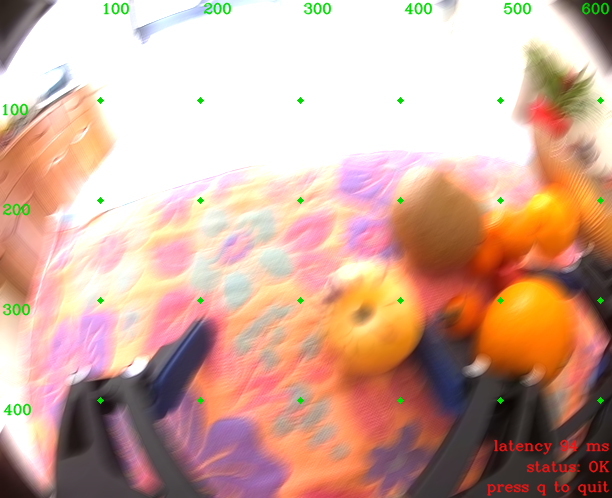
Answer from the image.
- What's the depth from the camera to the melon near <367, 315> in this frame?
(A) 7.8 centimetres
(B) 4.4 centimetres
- A
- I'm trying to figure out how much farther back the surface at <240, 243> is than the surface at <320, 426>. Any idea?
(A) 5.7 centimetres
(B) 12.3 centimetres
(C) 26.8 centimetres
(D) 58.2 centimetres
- A
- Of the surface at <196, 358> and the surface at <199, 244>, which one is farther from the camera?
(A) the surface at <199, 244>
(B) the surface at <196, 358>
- A
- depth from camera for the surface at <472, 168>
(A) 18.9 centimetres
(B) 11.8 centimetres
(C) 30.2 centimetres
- A
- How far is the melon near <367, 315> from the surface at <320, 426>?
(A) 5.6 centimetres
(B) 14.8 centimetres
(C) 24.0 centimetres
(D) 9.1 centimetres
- A
